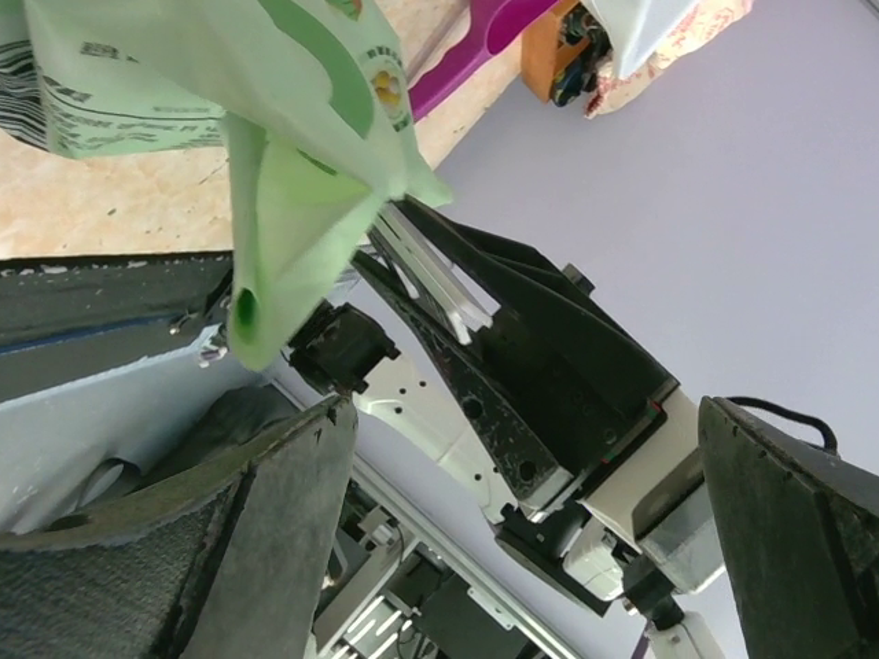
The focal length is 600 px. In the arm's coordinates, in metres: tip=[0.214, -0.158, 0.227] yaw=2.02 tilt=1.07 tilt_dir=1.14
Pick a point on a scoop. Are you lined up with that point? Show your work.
Scoop: at (484, 37)
Going straight down, the gripper lands at: (108, 44)
Error right in the image ~ 0.163 m
Error up in the image ~ -0.346 m
Image right, in the arm's axes = (cos(yaw), sin(yaw)) = (cos(2.02), sin(2.02)) = (-0.434, 0.901)
Image up, in the arm's axes = (-sin(yaw), cos(yaw)) = (-0.901, -0.434)
Move = error right * image right + error up * image up = 0.163 * (-0.434, 0.901) + (-0.346) * (-0.901, -0.434) = (0.241, 0.297) m
Goal = tip + move = (0.214, -0.158) + (0.241, 0.297) = (0.455, 0.139) m
Length of the move = sqrt(0.241**2 + 0.297**2) = 0.382 m
Lined up (within 0.02 m)? 0.382 >= 0.02, so no
